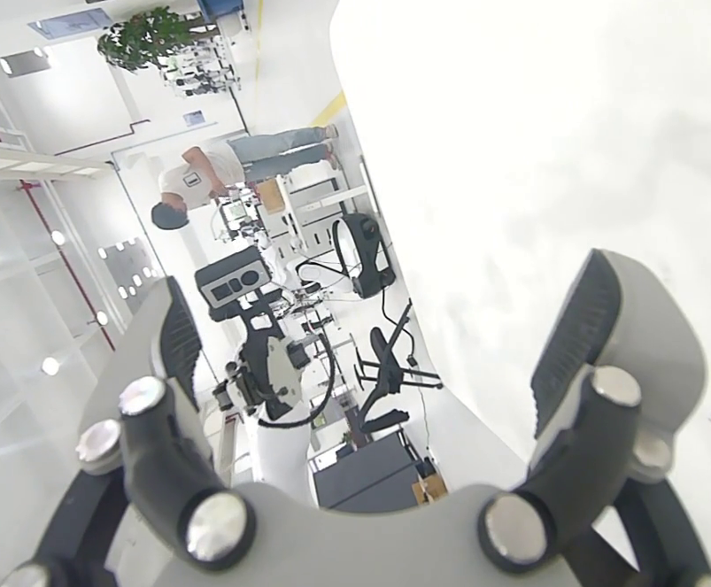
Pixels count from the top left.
What is the distance between the camera and the spot at pixel (667,68) (centimetres)? Tell me briefly.
=> It's about 15 centimeters away.
Along the viewing direction, how far away is the potted plant at (145,43) (centimetres)? Tell me briefly.
=> 453 centimeters from the camera.
How do the spot at pixel (9,551) and the spot at pixel (383,73) compare, which is closer to the camera? Tell me briefly.
=> I'd say the spot at pixel (383,73).
